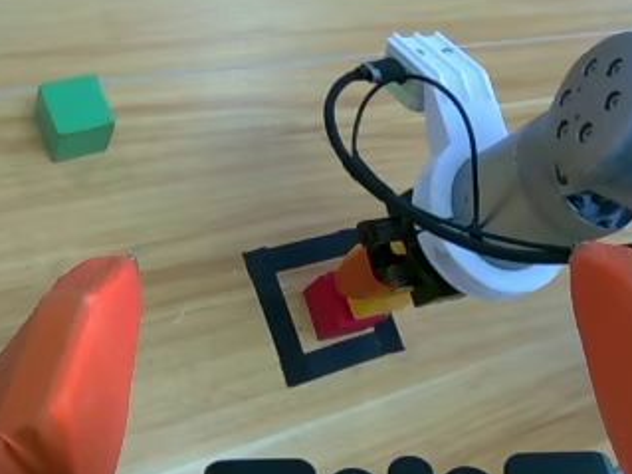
Query: In an unmirrored copy of the camera image, which side of the green cube @ <76, 118> would the square @ <284, 338> appear on: left or right?
Result: right
Query: Which side of the square @ <284, 338>, right or left, should a spoon go if it must sit between the square @ <284, 338> and the green cube @ <76, 118> in the picture?
Result: left
